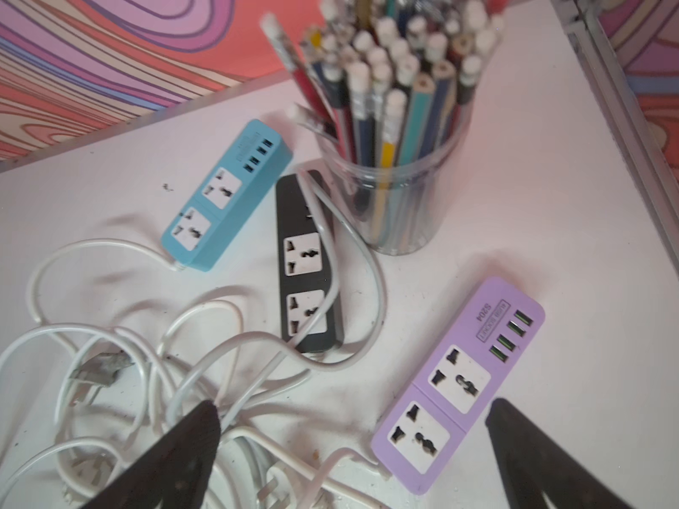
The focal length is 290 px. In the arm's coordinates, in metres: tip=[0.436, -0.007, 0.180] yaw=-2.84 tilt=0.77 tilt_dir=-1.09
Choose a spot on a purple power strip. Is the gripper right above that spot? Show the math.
Purple power strip: at (461, 384)
Where the gripper would land: (384, 373)
Offset right in the image ≈ 0.059 m
Offset up in the image ≈ -0.004 m
Image right, in the arm's axes = (cos(yaw), sin(yaw)) = (cos(-2.84), sin(-2.84)) = (-0.955, -0.297)
Image up, in the arm's axes = (-sin(yaw), cos(yaw)) = (0.297, -0.955)
Move = offset right × image right + offset up × image up = 0.059 × (-0.955, -0.297) + (-0.004) × (0.297, -0.955) = (-0.058, -0.014) m
New position = tip + move = (0.436, -0.007) + (-0.058, -0.014) = (0.378, -0.021) m
Distance to move = √((-0.058)² + (-0.014)²) = 0.060 m
Lined up (within 0.02 m)? 0.060 ≥ 0.02, so no
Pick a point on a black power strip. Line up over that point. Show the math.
Black power strip: at (306, 260)
Where the gripper would land: (384, 373)
Offset right in the image ≈ -0.066 m
Offset up in the image ≈ 0.091 m
Image right, in the arm's axes = (cos(yaw), sin(yaw)) = (cos(-2.84), sin(-2.84)) = (-0.955, -0.297)
Image up, in the arm's axes = (-sin(yaw), cos(yaw)) = (0.297, -0.955)
Move = offset right × image right + offset up × image up = -0.066 × (-0.955, -0.297) + 0.091 × (0.297, -0.955) = (0.090, -0.067) m
New position = tip + move = (0.436, -0.007) + (0.090, -0.067) = (0.526, -0.074) m
Distance to move = √(0.090² + (-0.067)²) = 0.112 m
Lined up before the move (within 0.02 m)? 0.112 ≥ 0.02, so no
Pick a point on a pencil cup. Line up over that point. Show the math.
Pencil cup: at (398, 212)
Where the gripper would land: (384, 373)
Offset right in the image ≈ 0.017 m
Offset up in the image ≈ 0.099 m
Image right, in the arm's axes = (cos(yaw), sin(yaw)) = (cos(-2.84), sin(-2.84)) = (-0.955, -0.297)
Image up, in the arm's axes = (-sin(yaw), cos(yaw)) = (0.297, -0.955)
Move = offset right × image right + offset up × image up = 0.017 × (-0.955, -0.297) + 0.099 × (0.297, -0.955) = (0.013, -0.100) m
New position = tip + move = (0.436, -0.007) + (0.013, -0.100) = (0.449, -0.107) m
Distance to move = √(0.013² + (-0.100)²) = 0.101 m
Lined up before the move (within 0.02 m)? 0.101 ≥ 0.02, so no
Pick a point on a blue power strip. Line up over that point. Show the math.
Blue power strip: at (225, 194)
Where the gripper would land: (384, 373)
Offset right in the image ≈ -0.158 m
Offset up in the image ≈ 0.161 m
Image right, in the arm's axes = (cos(yaw), sin(yaw)) = (cos(-2.84), sin(-2.84)) = (-0.955, -0.297)
Image up, in the arm's axes = (-sin(yaw), cos(yaw)) = (0.297, -0.955)
Move = offset right × image right + offset up × image up = -0.158 × (-0.955, -0.297) + 0.161 × (0.297, -0.955) = (0.199, -0.107) m
New position = tip + move = (0.436, -0.007) + (0.199, -0.107) = (0.635, -0.114) m
Distance to move = √(0.199² + (-0.107)²) = 0.226 m
Lined up before the move (within 0.02 m)? 0.226 ≥ 0.02, so no
